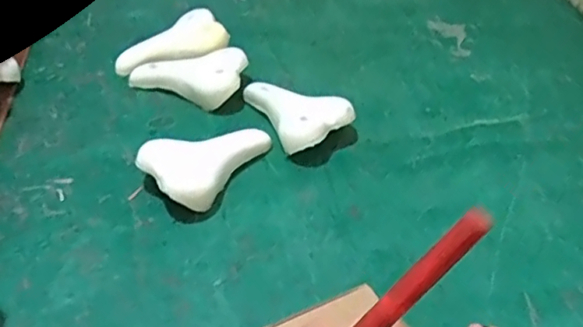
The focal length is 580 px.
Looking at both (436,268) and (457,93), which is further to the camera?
(457,93)

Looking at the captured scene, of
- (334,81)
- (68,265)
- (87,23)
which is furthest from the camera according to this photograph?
(87,23)

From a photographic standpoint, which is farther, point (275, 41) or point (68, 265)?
point (275, 41)

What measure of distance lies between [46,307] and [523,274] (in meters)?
0.749

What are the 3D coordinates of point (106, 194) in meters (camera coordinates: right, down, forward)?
(-0.326, 0.054, 1.016)

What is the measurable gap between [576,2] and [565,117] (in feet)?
1.563

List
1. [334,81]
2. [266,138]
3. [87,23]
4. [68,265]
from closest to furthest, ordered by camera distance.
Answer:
[68,265]
[266,138]
[334,81]
[87,23]

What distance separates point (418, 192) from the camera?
1048mm

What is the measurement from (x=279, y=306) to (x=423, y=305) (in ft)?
0.784

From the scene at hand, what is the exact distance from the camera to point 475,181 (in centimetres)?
106.4

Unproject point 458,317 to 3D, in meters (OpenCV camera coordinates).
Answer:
(0.264, 0.243, 0.912)

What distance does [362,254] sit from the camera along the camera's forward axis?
3.101ft

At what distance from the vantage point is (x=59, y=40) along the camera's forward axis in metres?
1.337

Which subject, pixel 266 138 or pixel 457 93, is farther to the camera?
pixel 457 93

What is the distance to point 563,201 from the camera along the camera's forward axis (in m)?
1.058

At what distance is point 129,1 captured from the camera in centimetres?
151.2

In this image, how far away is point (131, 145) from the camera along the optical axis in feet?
3.674

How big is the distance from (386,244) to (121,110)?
61.8cm

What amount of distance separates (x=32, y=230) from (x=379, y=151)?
648 mm

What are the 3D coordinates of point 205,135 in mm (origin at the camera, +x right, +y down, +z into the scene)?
(-175, -58, 1174)

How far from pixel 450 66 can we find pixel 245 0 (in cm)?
55.3

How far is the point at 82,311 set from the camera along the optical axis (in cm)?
85.0

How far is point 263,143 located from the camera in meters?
1.102
